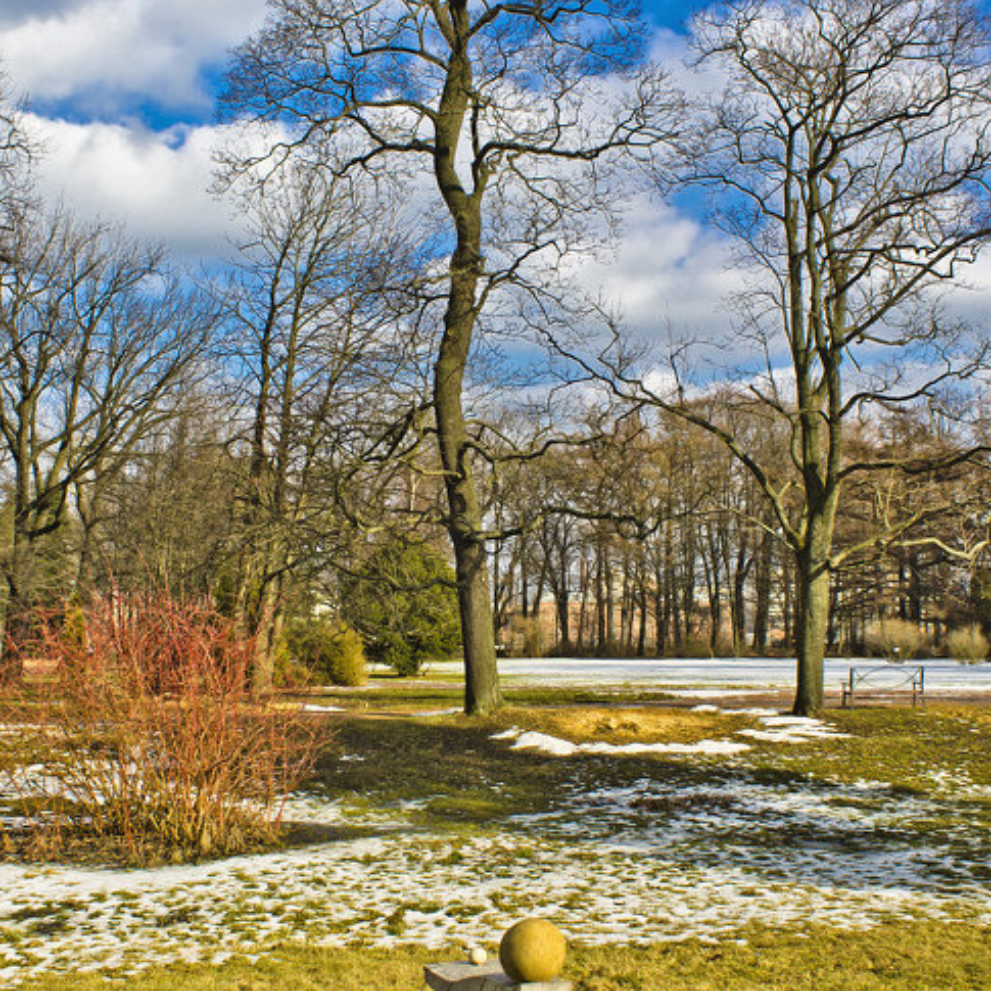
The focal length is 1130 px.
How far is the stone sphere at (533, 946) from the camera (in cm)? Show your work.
Endpoints: (498, 950), (567, 950)
Physical size ≈ 25.5 cm
Size in pixels = 567 − 498 = 69 px
Depth = focal length × physical size ÷ size in pixels = 1130 × 25.5 ÷ 69 = 417.6 cm
